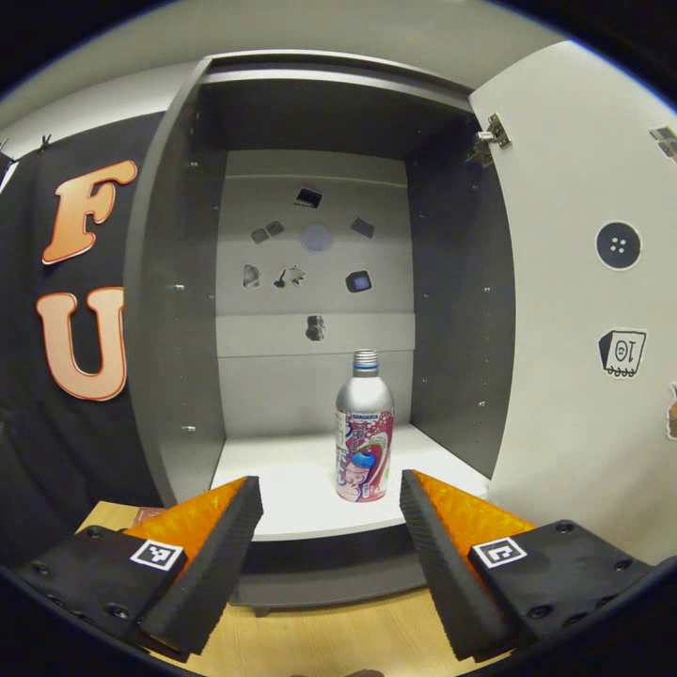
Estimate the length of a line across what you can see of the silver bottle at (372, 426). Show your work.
True span ≈ 6.1 cm
Opposite edges: (336, 426), (393, 426)
Apparent span = 393 - 336 = 57 px
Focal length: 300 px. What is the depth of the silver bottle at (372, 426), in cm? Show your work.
Depth = focal length · true span / apparent span = 300 · 6.1 / 57 = 32.1 cm
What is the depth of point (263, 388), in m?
0.519
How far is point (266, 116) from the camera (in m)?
0.353
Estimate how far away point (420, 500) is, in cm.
11.2
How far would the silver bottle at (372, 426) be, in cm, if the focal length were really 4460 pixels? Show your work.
Depth = focal length · true span / apparent span = 4460 · 6.1 / 57 = 477.3 cm
